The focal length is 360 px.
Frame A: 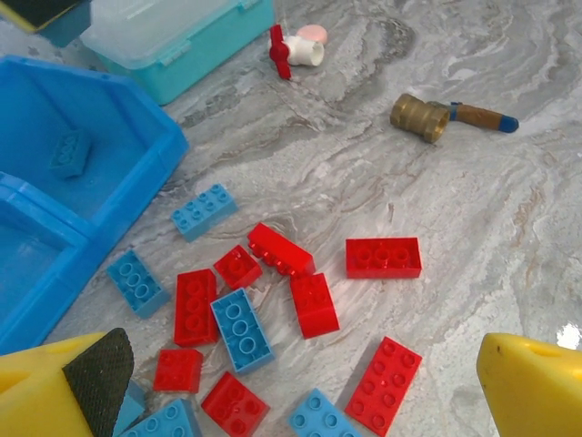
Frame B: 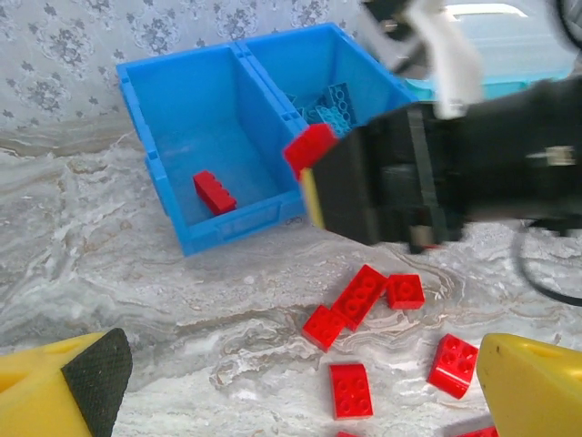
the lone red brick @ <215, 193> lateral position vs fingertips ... left 3.9 in
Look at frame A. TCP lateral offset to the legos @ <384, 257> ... right 2.9 in
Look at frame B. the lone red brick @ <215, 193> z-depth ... 16.3 in
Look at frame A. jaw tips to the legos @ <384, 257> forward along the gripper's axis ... 7.9 in
